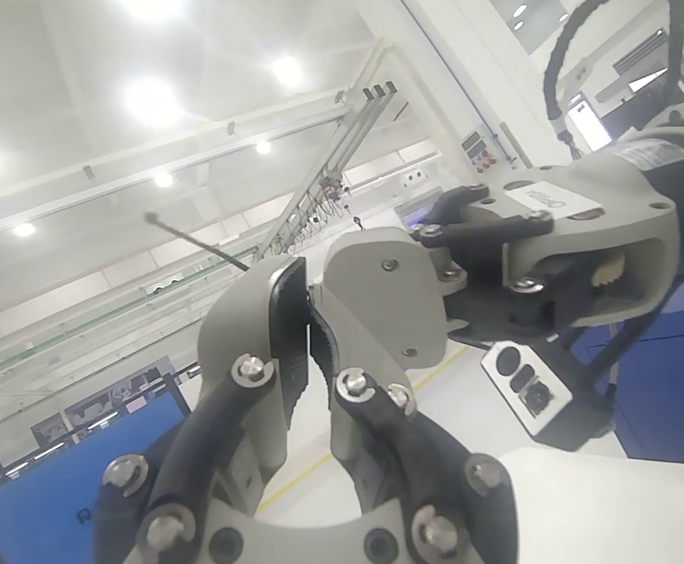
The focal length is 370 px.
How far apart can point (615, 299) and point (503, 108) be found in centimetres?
470.8

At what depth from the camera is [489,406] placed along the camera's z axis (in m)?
2.385

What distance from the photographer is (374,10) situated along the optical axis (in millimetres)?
4337

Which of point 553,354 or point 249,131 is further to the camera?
point 249,131

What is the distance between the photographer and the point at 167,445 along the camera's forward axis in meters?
0.076

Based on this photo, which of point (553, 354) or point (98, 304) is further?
point (98, 304)

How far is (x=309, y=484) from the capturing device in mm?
2602

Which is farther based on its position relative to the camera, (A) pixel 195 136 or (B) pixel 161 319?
(B) pixel 161 319

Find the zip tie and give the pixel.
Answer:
[194, 242]

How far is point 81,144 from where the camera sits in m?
4.055

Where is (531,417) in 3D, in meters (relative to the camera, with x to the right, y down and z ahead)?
(0.101, 0.072, 0.198)

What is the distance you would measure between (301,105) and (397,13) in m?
1.604

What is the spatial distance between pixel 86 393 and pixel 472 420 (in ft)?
16.154

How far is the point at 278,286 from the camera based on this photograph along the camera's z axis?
4.41 inches

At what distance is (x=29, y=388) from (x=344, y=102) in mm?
5932

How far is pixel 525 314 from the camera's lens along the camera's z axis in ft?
0.409

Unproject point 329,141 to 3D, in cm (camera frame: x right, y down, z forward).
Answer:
(-18.3, -201.4, 531.2)

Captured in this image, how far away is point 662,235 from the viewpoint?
4.74 inches
